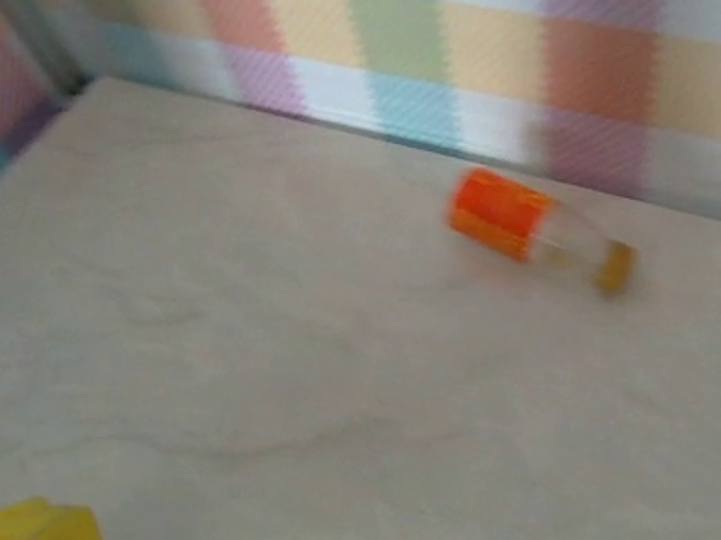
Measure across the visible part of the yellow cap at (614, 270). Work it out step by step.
Real span ≈ 4.2 cm
Edge pixels: (605, 293), (625, 245)
Span in the image = √((625 − 605)² + (293 − 245)²) = 52 px
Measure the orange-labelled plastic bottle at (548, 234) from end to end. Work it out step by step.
Real span ≈ 15.2 cm
Edge pixels: (454, 193), (631, 270)
Span in the image = √((631 − 454)² + (270 − 193)²) = 193 px
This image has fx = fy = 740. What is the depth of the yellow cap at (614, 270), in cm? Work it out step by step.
Depth = focal length × real span / span in the image = 740 × 4.2 / 52 = 59.8 cm
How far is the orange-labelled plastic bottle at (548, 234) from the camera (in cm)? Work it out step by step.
Depth = focal length × real span / span in the image = 740 × 15.2 / 193 = 58.3 cm
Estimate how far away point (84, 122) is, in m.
0.810
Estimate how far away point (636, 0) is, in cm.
50.6
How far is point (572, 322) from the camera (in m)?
0.580
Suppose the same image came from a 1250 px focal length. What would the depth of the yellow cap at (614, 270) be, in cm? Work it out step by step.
Depth = focal length × real span / span in the image = 1250 × 4.2 / 52 = 101.0 cm
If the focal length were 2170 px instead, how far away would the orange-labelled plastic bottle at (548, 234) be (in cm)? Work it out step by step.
Depth = focal length × real span / span in the image = 2170 × 15.2 / 193 = 170.9 cm
